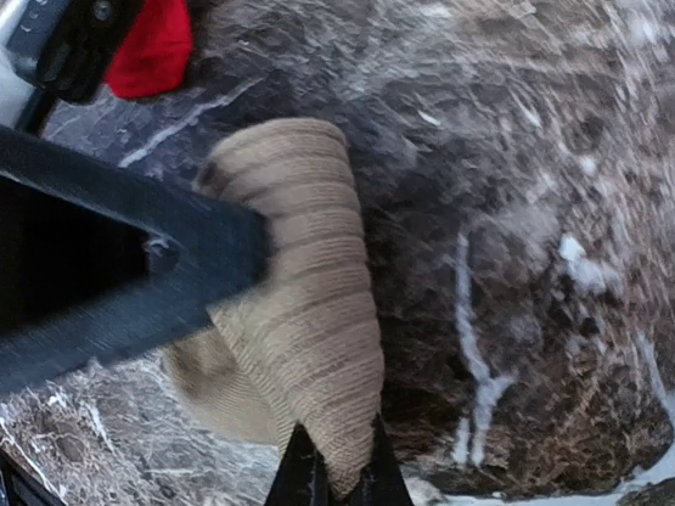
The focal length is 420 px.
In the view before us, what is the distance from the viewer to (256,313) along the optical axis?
77 mm

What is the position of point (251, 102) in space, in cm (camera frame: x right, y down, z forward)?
(-3.3, -5.8, 15.1)

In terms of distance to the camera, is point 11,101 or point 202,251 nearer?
point 202,251

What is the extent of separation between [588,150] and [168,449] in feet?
0.651

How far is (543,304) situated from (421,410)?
0.048 m

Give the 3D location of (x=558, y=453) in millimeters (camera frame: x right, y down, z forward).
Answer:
(65, 58, 100)

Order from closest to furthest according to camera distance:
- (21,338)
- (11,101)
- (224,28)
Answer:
(21,338) < (11,101) < (224,28)

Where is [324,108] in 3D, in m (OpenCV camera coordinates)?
(-0.005, -0.050, 0.138)

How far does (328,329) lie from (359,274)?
0.58 inches

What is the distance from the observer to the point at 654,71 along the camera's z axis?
0.304ft

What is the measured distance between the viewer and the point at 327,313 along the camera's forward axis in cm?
7.5

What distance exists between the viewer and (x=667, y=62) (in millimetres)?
91

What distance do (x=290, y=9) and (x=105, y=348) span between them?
0.464 ft

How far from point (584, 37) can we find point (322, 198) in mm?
99

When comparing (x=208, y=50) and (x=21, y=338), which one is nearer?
(x=21, y=338)

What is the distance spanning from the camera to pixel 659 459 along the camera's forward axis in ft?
0.284

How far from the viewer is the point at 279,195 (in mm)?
80

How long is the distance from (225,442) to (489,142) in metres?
0.143

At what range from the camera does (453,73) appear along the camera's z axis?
0.393ft

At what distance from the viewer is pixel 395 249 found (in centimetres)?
12.5

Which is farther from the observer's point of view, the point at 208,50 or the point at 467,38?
the point at 208,50

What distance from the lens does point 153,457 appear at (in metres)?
0.167

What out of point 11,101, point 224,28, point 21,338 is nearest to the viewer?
point 21,338
